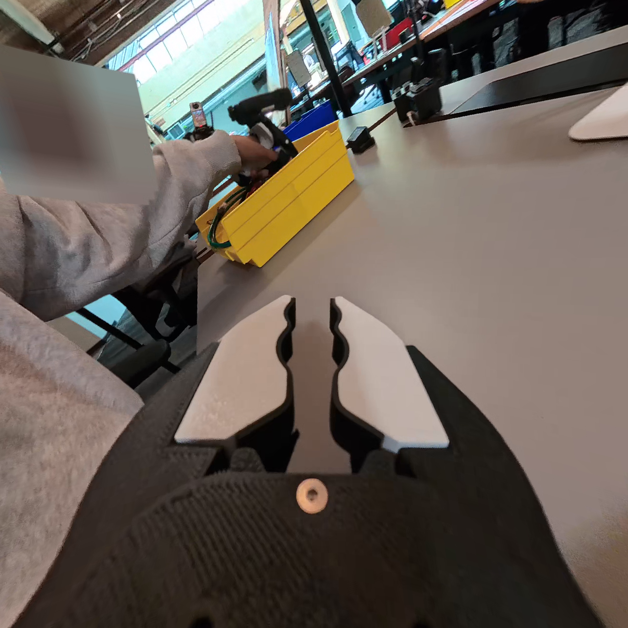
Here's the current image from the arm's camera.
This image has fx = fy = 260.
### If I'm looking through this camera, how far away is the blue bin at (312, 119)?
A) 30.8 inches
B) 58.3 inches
A

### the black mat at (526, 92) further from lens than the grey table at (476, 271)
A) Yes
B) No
A

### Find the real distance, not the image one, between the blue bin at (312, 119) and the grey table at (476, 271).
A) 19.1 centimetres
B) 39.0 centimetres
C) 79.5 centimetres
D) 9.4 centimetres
C

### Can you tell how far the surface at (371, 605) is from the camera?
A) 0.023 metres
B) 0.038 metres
B

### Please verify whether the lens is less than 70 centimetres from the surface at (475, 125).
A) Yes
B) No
A

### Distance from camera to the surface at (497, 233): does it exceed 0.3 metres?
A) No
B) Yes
A

